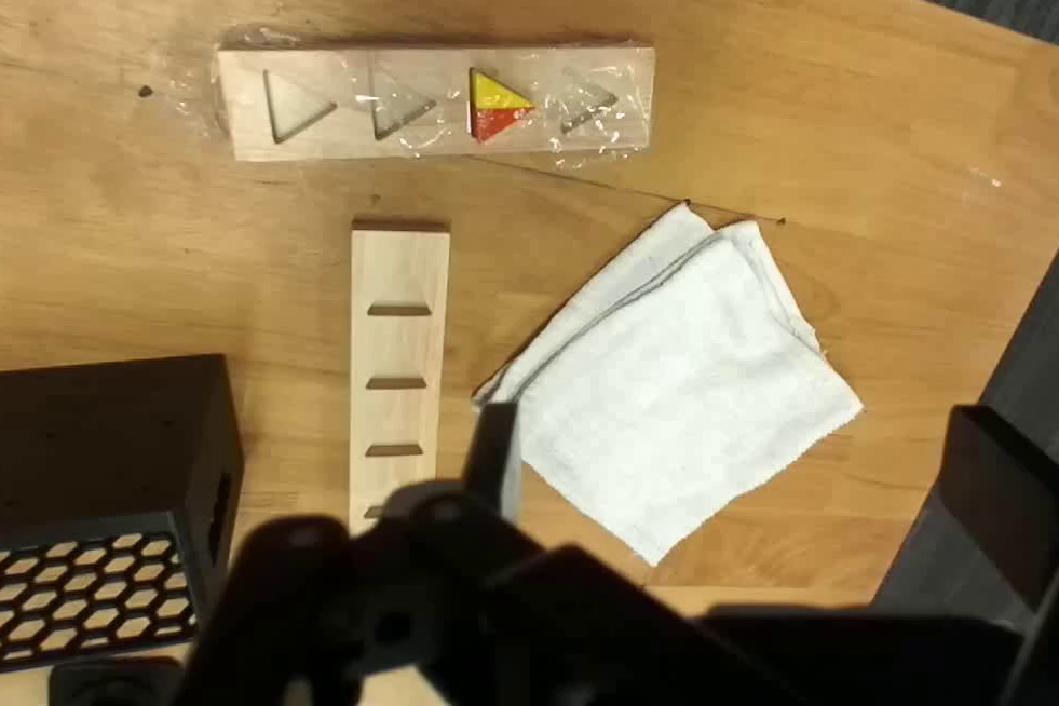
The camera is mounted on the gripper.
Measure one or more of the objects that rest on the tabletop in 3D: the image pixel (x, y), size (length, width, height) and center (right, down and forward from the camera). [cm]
1. wooden block with slots: [287, 104], [21.3, 5.5, 2.9], [-3.9, -12.7, 40.1] cm

